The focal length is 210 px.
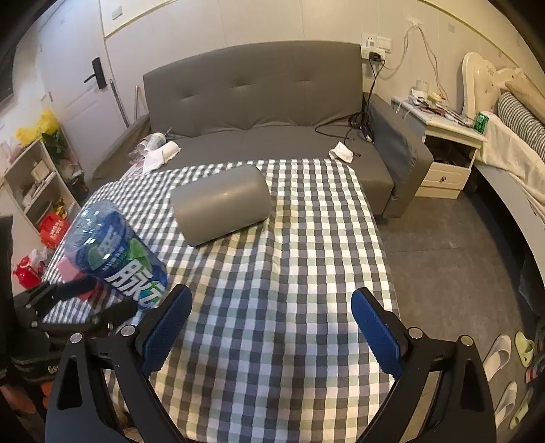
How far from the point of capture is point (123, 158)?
0.829 m

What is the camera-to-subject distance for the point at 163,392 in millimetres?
129

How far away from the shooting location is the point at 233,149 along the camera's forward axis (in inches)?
32.44

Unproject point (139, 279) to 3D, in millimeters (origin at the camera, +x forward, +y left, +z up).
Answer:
(165, 125, -48)

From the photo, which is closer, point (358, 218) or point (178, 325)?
point (178, 325)

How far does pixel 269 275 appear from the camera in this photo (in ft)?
0.664

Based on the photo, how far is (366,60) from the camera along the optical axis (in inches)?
28.32

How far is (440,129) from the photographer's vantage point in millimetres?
634

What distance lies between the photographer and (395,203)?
0.677m

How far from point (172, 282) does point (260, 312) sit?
0.105 m

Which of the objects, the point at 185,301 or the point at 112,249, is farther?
the point at 112,249

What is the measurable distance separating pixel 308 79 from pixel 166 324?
104.8 cm

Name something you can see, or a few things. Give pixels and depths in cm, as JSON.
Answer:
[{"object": "nightstand", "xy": [446, 163], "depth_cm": 81.1}, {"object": "grey sofa", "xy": [272, 102], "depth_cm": 87.7}, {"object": "cup", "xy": [115, 258], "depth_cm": 13.7}, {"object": "grey cylinder cushion", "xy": [221, 204], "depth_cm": 20.7}]

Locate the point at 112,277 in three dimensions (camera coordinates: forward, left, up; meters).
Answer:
(0.139, 0.138, -0.042)

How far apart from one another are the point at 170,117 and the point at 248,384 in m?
1.218

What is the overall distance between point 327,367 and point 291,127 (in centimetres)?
97.7

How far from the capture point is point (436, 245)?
2.492ft

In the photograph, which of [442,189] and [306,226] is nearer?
[306,226]
